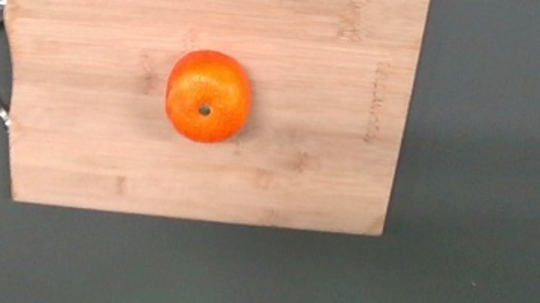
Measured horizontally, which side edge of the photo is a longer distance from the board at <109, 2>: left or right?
right
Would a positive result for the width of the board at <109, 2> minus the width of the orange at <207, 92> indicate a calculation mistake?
no
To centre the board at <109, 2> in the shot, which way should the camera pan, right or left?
left
